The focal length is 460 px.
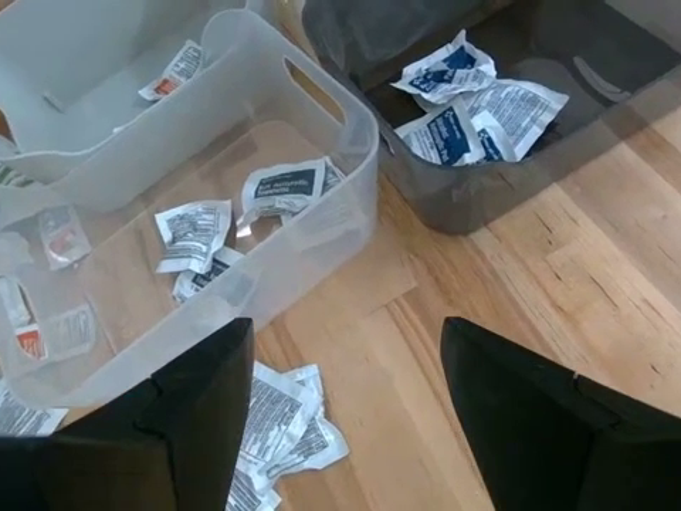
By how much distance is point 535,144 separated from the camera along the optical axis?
26.8cm

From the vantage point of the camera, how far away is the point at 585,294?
237 millimetres

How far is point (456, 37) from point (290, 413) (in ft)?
0.831

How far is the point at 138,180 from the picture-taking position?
297mm

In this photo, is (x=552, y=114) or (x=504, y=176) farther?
(x=552, y=114)

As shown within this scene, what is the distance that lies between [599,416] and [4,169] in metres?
0.413

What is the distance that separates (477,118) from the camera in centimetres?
27.2

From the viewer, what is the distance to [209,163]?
0.312 m

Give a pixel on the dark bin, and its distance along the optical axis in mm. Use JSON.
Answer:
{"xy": [467, 198], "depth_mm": 220}

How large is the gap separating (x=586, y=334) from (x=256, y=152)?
0.717ft

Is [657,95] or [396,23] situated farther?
[396,23]

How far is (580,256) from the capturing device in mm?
245

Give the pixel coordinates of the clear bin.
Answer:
(132, 243)

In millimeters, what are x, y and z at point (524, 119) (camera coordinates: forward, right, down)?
(268, 104, -77)

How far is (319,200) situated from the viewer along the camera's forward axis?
194mm

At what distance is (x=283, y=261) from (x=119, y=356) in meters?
0.081

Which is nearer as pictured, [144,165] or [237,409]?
[237,409]

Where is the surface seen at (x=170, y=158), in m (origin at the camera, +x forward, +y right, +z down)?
(0.300, -0.113, -0.065)

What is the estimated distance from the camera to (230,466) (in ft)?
0.277
